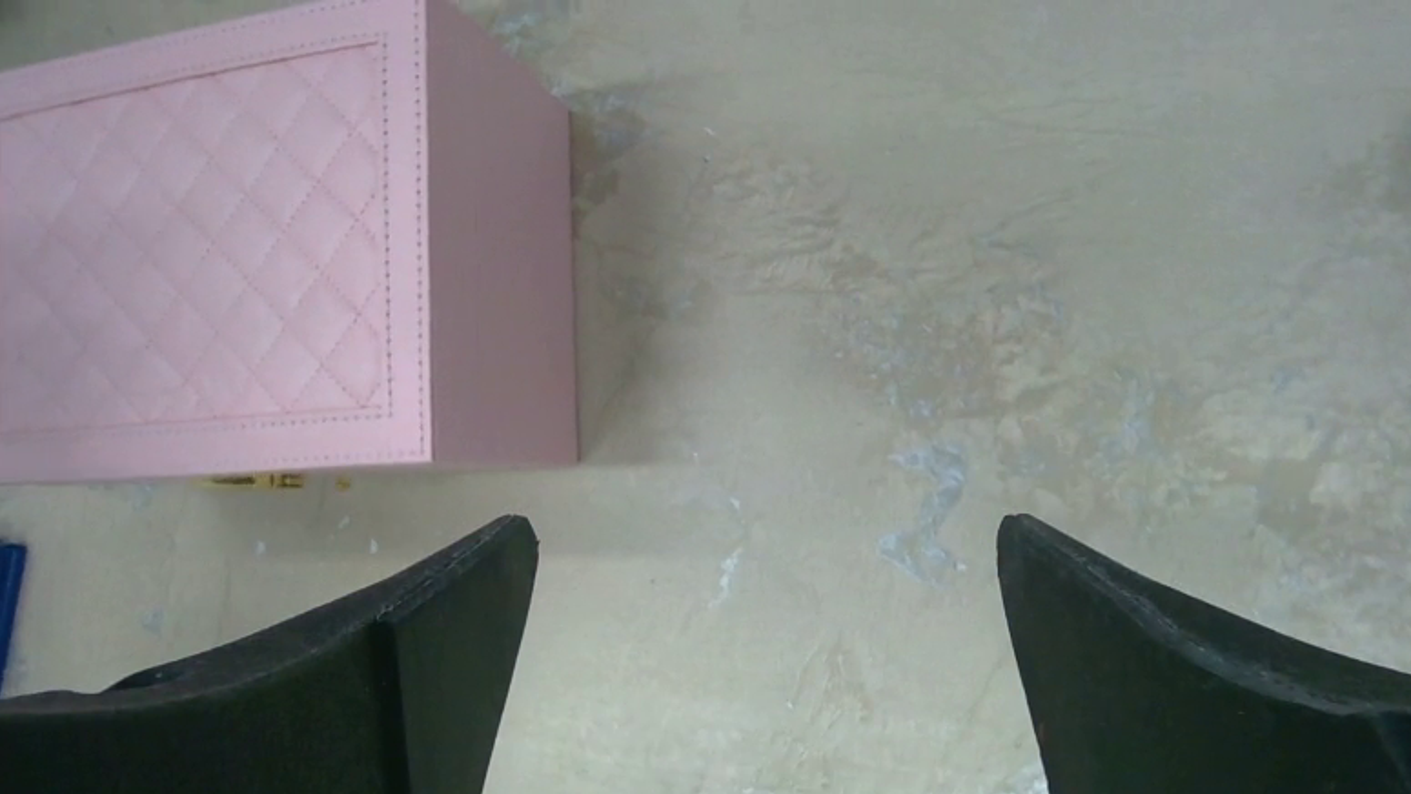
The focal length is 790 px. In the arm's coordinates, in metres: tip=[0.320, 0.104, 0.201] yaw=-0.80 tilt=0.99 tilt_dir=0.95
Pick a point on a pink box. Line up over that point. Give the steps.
Pink box: at (283, 301)
Spot straight below the gripper: (885, 518)
Offset right in the image ≈ -0.204 m
Offset up in the image ≈ 0.078 m
Image right, in the arm's axes = (cos(yaw), sin(yaw)) = (cos(-0.80), sin(-0.80)) = (0.697, -0.717)
Image up, in the arm's axes = (-sin(yaw), cos(yaw)) = (0.717, 0.697)
Move = offset right × image right + offset up × image up = -0.204 × (0.697, -0.717) + 0.078 × (0.717, 0.697) = (-0.086, 0.201) m
New position = tip + move = (0.320, 0.104) + (-0.086, 0.201) = (0.234, 0.305) m
Length of the move = √((-0.086)² + 0.201²) = 0.219 m
Lined up to begin with (within 0.02 m)? 0.219 ≥ 0.02, so no
